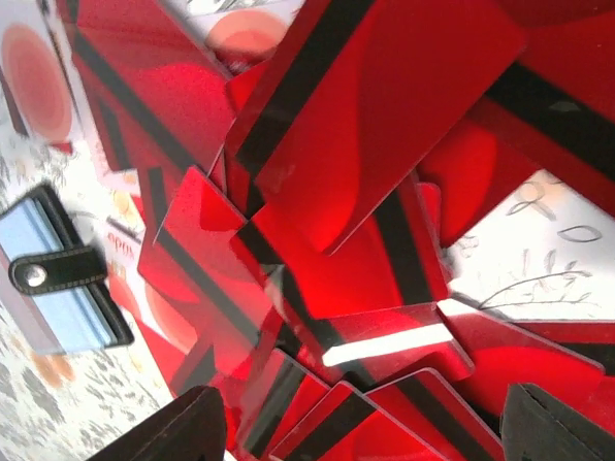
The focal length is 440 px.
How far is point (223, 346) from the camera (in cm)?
20.4
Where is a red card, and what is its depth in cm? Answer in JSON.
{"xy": [347, 108], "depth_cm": 12.7}
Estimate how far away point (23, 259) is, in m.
0.215
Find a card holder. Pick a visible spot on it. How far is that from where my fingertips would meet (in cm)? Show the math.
Where the fingertips would meet: pixel (368, 409), depth ≈ 9.5 cm
Card holder: pixel (43, 270), depth ≈ 22.1 cm
Ahead = object depth - fingertip depth = 22.1 - 9.5 = 12.6 cm
Right of the fingertips ≈ -16.1 cm
Down from the fingertips ≈ -2.4 cm
Distance = √(ahead² + right² + down²) = √(12.6² + (-16.1)² + (-2.4)²) = 20.6 cm
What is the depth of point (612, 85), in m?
0.097
